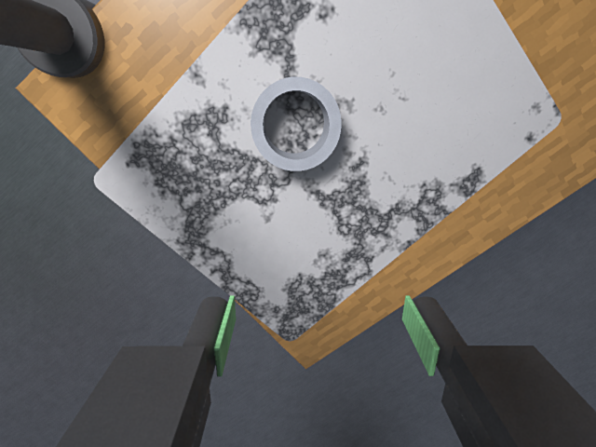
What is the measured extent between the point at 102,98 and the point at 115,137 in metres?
0.046

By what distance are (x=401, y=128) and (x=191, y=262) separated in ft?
1.127

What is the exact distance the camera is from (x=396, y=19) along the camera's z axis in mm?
395

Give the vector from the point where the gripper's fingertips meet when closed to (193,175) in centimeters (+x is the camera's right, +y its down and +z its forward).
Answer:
(-14.5, -9.2, 32.7)

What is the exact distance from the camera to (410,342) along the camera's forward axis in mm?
1636

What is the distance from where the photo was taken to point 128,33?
0.385 metres

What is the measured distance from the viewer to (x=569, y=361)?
174.2cm

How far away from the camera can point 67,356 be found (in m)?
1.547

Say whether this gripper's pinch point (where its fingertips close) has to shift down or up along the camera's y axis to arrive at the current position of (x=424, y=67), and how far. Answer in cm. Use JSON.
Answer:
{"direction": "up", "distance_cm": 22.1}

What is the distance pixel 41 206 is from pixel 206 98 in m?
1.247

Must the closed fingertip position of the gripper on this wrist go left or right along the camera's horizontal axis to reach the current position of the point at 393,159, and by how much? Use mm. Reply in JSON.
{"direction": "right", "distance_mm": 120}

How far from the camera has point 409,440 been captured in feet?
6.159

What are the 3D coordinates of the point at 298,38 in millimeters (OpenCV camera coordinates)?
(1, -216, 397)

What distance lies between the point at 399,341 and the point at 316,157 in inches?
57.78

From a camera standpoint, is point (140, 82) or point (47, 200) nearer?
point (140, 82)

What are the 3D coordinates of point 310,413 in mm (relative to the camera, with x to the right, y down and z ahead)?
(65, 991, 1762)

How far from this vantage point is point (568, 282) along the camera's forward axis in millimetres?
1570

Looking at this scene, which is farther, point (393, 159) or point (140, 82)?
point (393, 159)

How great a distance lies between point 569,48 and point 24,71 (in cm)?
147.5

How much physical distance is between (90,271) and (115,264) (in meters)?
0.108

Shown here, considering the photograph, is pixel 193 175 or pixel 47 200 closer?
pixel 193 175

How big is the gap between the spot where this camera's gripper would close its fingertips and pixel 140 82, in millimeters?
398

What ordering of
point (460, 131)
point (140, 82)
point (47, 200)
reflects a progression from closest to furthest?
point (140, 82) < point (460, 131) < point (47, 200)

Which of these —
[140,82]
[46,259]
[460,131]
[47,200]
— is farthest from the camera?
[46,259]

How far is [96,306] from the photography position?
4.811 feet

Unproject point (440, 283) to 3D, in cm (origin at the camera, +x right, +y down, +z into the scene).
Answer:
(64.6, 27.1, 153.0)

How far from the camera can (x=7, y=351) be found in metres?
1.519
